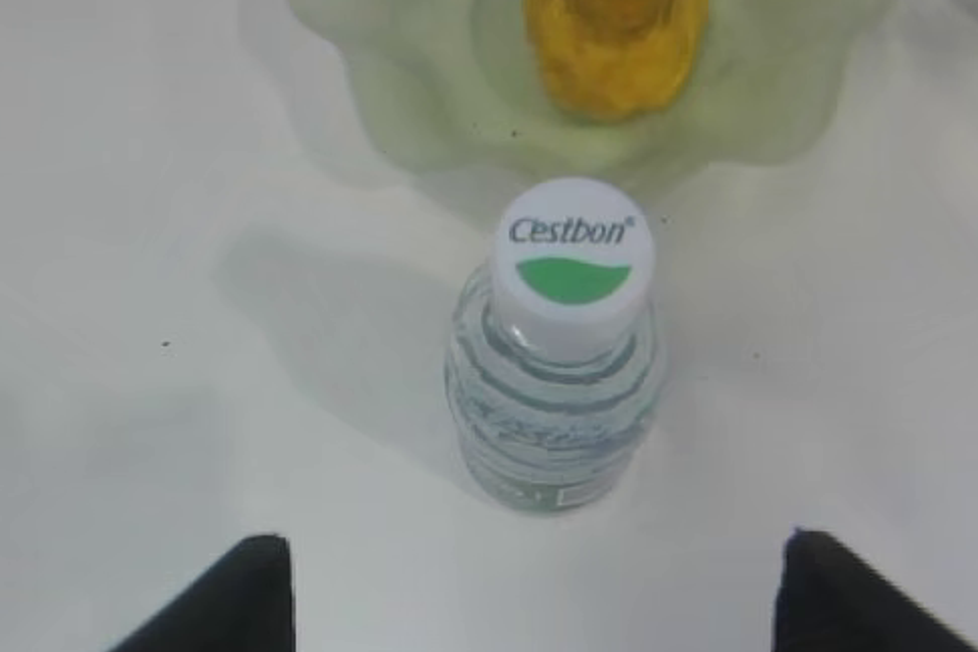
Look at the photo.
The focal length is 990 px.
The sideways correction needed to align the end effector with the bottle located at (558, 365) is 0.6cm to the right.
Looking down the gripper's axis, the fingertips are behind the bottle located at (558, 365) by 8.5cm.
